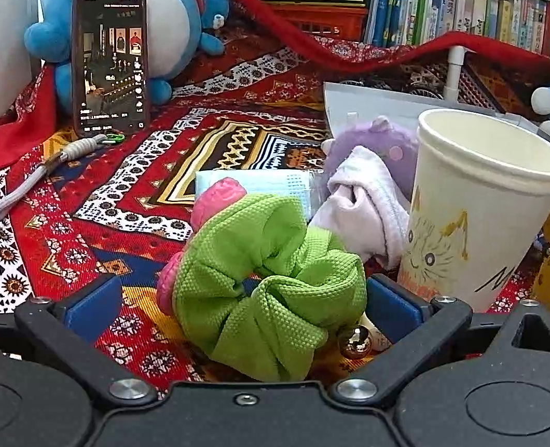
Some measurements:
In this picture, how far from the camera is pixel [183, 50], in centimetres? No need to be exact. 44
In this picture, how far from the camera is pixel [15, 29], in centimetres? No need to be exact. 32
In this picture, how far from the camera is pixel [182, 179], in centimetres? No need to be exact. 30
In this picture, how far from the camera is pixel [283, 97], in centimetres? No need to be exact. 52
In this picture, how far from the camera is the green scrunchie near [266, 282], in centimetres? No need to be exact. 14
